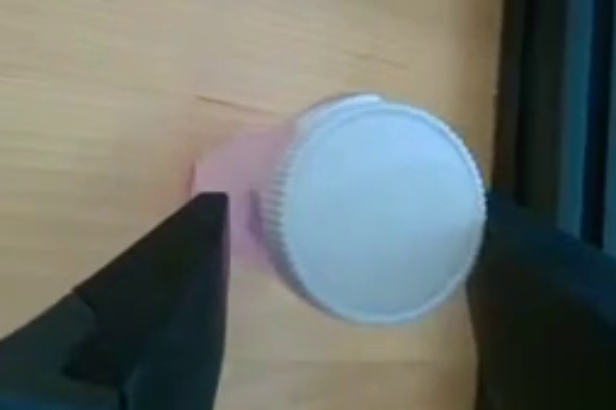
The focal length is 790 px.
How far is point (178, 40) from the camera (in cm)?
15.4
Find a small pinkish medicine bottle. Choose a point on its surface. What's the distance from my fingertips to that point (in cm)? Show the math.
Where the fingertips would meet: pixel (341, 251), depth ≈ 10.9 cm
Small pinkish medicine bottle: pixel (328, 209), depth ≈ 9.4 cm
Forward = object depth − fingertip depth = 9.4 − 10.9 = -1.5 cm
Right of the fingertips ≈ -0.3 cm
Down from the fingertips ≈ -0.8 cm
Distance = √(forward² + right² + down²) = √((-1.5)² + (-0.3)² + (-0.8)²) = 1.7 cm
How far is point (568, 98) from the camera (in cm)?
16.7
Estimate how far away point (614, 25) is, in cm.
17.2
